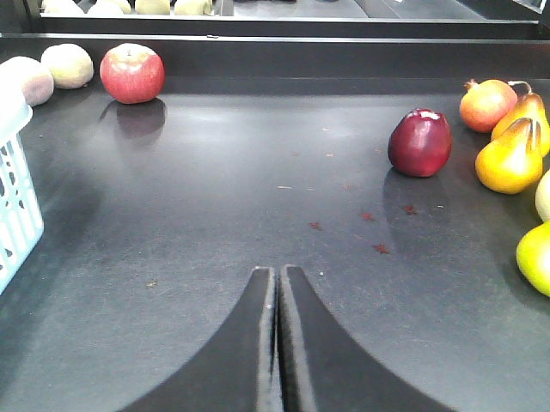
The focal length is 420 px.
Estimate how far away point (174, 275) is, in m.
0.416
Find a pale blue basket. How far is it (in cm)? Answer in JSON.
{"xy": [21, 225], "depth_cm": 40.5}
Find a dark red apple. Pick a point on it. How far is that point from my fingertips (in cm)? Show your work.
Where the fingertips would meet: pixel (274, 298), depth ≈ 12.0 cm
Dark red apple: pixel (421, 141), depth ≈ 52.5 cm
Forward = object depth - fingertip depth = 52.5 - 12.0 = 40.5 cm
Right of the fingertips ≈ 18.2 cm
Down from the fingertips ≈ -9.4 cm
Distance = √(forward² + right² + down²) = √(40.5² + 18.2² + (-9.4)²) = 45.4 cm
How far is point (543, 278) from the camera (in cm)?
39.2
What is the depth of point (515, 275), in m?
0.433
